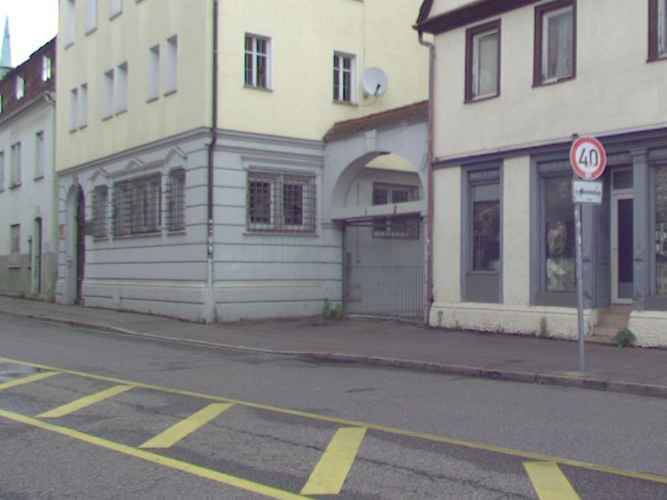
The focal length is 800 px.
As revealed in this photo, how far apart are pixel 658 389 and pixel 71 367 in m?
8.49

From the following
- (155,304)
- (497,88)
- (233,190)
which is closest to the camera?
(497,88)

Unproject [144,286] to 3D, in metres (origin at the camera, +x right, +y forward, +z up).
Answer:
(-4.96, 22.63, -0.96)

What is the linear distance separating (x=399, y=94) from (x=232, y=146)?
5.25m

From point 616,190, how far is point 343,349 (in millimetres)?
5668

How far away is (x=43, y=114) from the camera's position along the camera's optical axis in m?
31.2

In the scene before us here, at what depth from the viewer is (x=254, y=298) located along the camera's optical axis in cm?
2031

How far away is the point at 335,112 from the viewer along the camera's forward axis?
70.5 ft

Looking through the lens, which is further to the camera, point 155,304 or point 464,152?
point 155,304

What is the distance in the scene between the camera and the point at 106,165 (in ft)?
83.3

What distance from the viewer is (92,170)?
1045 inches

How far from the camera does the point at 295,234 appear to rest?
21.2 metres

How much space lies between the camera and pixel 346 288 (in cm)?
2143

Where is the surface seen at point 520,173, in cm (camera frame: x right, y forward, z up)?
(366, 1532, 147)

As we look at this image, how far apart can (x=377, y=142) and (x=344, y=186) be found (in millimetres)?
2101

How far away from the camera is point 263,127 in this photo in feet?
67.1

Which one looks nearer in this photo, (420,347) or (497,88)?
(420,347)

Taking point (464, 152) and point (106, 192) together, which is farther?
point (106, 192)

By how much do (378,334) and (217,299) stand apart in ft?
15.6

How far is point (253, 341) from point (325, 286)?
4.95 m

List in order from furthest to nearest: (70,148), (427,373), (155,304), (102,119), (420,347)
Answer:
(70,148), (102,119), (155,304), (420,347), (427,373)

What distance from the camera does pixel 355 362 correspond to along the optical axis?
42.7ft

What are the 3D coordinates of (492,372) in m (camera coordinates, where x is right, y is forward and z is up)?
(2.24, 11.06, -1.69)
